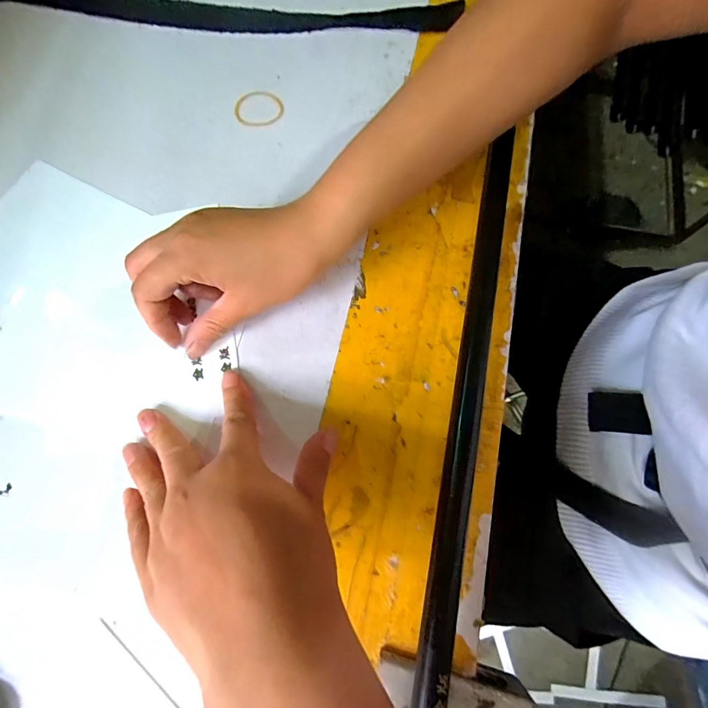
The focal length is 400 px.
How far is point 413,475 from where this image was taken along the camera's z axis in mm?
244

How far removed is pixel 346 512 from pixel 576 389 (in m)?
0.252

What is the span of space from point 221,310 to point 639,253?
46.45 inches

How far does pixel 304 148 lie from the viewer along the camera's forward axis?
1.067 ft

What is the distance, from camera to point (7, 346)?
27.4 cm

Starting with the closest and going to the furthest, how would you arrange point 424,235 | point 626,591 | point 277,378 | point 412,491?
point 412,491
point 277,378
point 424,235
point 626,591

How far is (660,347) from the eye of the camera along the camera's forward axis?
28.5cm

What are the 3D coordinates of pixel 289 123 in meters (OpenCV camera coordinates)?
(-0.054, -0.192, 0.331)

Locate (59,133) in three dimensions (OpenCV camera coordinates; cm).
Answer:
(-24.2, -18.2, 32.7)

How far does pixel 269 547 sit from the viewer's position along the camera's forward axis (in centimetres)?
15.5

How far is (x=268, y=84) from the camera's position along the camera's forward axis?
0.349 meters

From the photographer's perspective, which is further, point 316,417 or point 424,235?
point 424,235

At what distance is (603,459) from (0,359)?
0.460 meters

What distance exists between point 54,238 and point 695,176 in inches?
57.31

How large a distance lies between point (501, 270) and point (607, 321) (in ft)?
0.583

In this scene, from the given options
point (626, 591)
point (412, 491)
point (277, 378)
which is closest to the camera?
point (412, 491)

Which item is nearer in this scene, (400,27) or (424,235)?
(424,235)

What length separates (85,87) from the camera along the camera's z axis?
13.62 inches

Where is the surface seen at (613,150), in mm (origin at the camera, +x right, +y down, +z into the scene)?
(721, -567, 1107)

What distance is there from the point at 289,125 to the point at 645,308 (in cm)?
35.0

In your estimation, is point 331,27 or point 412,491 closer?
point 412,491

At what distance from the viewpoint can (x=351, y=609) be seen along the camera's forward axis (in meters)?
0.223

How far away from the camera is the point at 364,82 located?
34.3 cm
